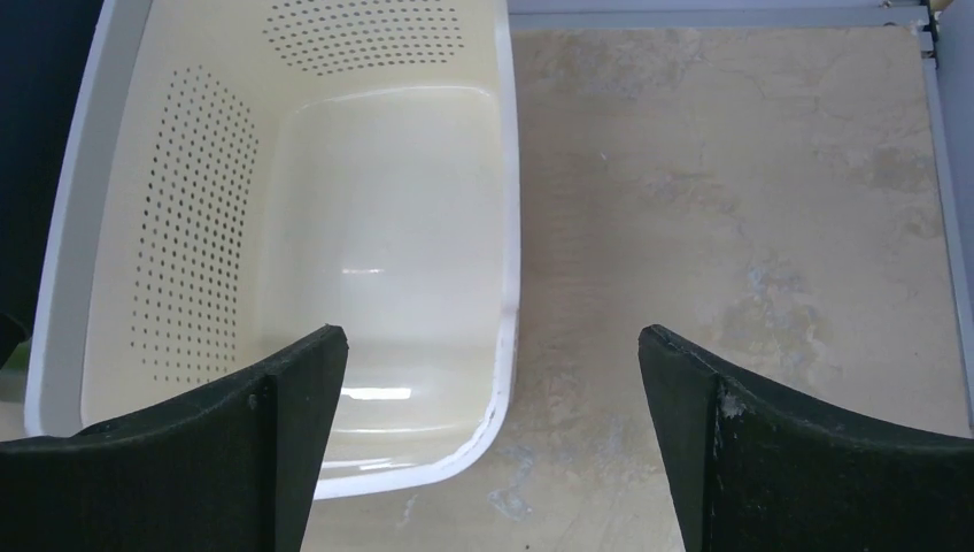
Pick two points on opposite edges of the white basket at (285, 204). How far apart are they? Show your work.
Actual size ≈ 27.3 cm
Opposite edges: (48, 248), (518, 248)
Apparent size = 518 - 48 = 470 px
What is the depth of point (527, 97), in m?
0.49
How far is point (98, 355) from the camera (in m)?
0.30
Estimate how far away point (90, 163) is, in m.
0.31
